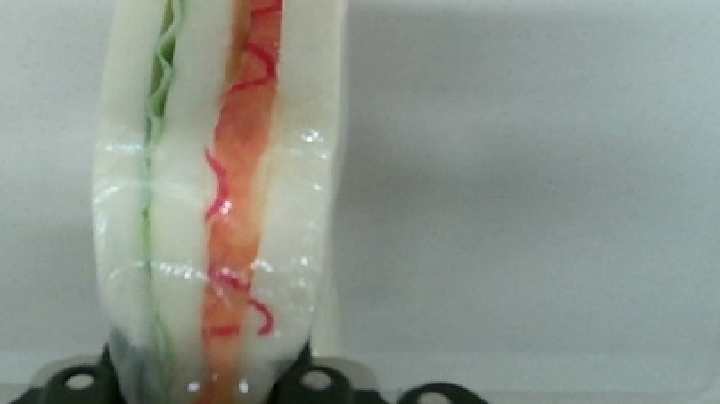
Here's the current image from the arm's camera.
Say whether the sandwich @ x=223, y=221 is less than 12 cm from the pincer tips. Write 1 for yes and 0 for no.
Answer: 1
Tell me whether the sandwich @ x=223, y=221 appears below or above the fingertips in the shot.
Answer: above
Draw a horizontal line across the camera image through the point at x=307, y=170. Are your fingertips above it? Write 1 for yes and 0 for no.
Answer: 0
